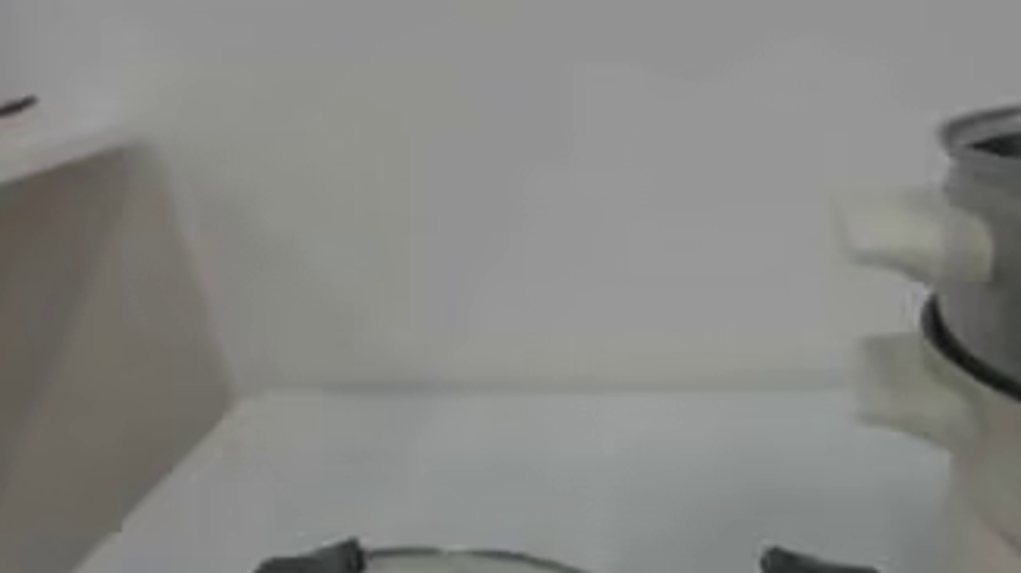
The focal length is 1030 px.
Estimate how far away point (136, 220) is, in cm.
78.6
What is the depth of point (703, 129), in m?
0.706
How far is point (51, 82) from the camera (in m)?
0.766
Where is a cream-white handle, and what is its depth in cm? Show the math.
Position in the image: (916, 236)
Endpoints: (846, 247), (989, 230)
Apparent size = √((989 - 846)² + (247 - 230)²) = 144 px
Physical size ≈ 4.5 cm
Distance from the camera = focal length · physical size / apparent size = 1030 · 4.5 / 144 = 32.2 cm
